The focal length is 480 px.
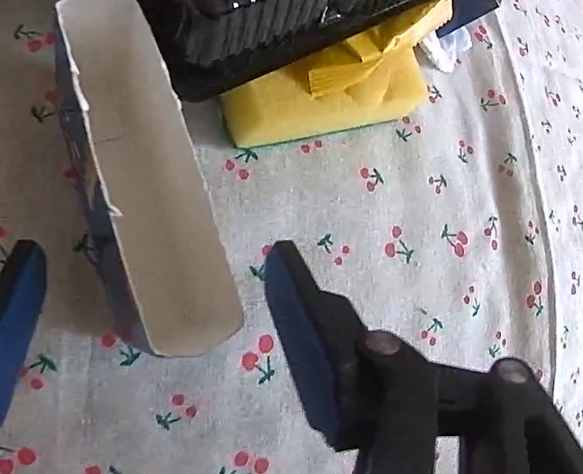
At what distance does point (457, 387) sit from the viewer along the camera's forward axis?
0.281ft

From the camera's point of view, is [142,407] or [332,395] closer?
[332,395]

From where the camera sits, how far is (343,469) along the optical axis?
173 mm

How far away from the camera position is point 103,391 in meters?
0.14

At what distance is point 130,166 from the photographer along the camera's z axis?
9.9 centimetres

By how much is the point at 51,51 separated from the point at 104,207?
0.300 ft

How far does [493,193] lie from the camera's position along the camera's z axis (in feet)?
0.78

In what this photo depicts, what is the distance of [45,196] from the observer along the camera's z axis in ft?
0.46

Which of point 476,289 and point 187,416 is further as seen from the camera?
point 476,289

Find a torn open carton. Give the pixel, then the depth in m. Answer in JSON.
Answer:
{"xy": [142, 179], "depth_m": 0.100}

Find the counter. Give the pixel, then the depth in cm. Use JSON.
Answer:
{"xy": [444, 265], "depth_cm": 21.2}

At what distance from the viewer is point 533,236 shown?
240 millimetres

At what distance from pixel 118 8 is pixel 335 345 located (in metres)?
0.09

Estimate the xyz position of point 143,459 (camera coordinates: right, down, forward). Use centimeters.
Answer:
(-4.3, 7.6, 14.2)

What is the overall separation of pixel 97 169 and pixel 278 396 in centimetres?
10.9

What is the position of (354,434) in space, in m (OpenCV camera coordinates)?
(0.013, 0.034, 0.077)

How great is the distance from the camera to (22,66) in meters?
0.14

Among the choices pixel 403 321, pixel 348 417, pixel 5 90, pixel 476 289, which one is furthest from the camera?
pixel 476 289

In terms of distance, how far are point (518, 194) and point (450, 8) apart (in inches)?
4.46
